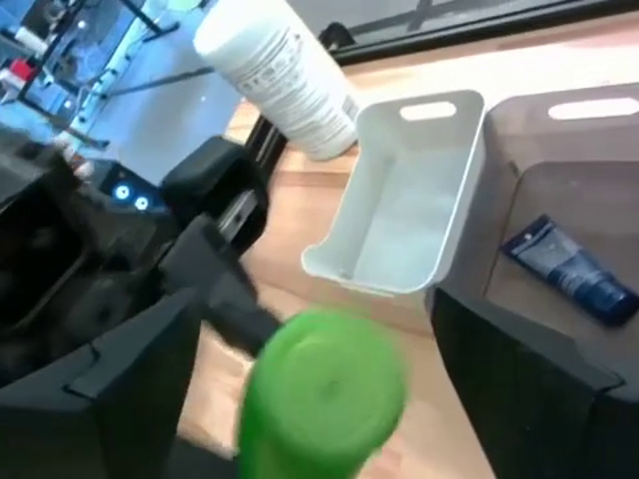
<question>What distance along the pointing axis separates the jaws from the blue tube at x=570, y=270 in centimeters?</question>
<answer>18.9cm</answer>
<question>For alignment with the blue tube at x=570, y=270, is a rightward move of the end effector required?</question>
<answer>yes</answer>
